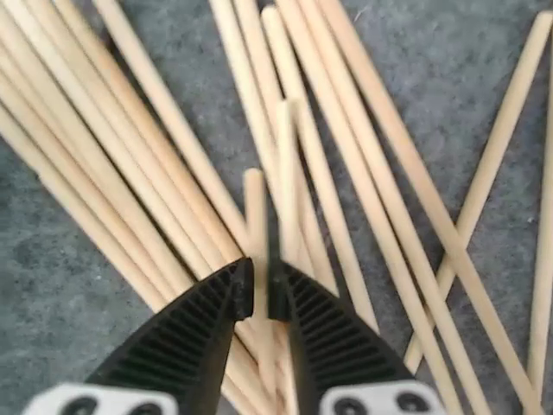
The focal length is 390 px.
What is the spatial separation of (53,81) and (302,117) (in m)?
0.07

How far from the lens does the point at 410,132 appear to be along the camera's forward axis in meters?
0.12

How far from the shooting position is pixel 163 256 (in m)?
0.12

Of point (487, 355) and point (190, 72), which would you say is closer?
point (190, 72)

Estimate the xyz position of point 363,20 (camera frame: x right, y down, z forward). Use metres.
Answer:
(0.023, -0.054, 0.113)

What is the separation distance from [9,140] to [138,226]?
0.146ft

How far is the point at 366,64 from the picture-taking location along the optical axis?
0.11 meters

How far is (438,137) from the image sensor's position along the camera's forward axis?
0.12 meters

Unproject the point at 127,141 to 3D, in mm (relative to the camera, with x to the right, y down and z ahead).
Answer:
(-46, -19, 114)

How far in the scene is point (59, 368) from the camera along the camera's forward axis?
0.452ft

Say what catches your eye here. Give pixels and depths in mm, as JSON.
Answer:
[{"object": "chopstick", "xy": [255, 217], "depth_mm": 124}]

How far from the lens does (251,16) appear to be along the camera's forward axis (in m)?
0.11

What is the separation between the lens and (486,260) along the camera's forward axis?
137 millimetres

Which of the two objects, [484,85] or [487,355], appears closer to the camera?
[484,85]

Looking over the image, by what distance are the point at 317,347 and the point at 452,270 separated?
68mm

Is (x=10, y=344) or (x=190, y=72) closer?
(x=190, y=72)

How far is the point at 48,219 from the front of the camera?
4.85 inches

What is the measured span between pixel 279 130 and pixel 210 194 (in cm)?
3.0
